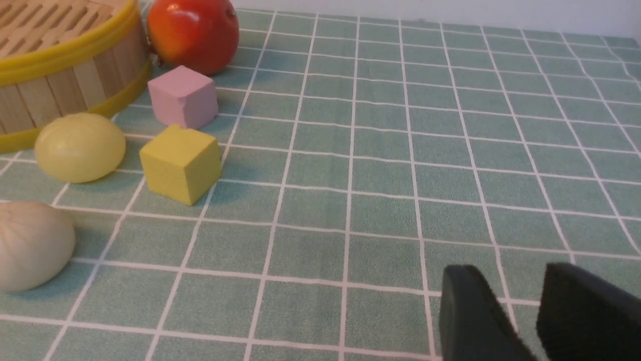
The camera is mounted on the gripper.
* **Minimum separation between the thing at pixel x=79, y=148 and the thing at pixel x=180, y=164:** 0.028 m
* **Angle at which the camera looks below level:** 43°
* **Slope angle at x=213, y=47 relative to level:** 85°
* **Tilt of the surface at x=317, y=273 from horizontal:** 0°
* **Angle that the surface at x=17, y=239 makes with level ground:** 35°
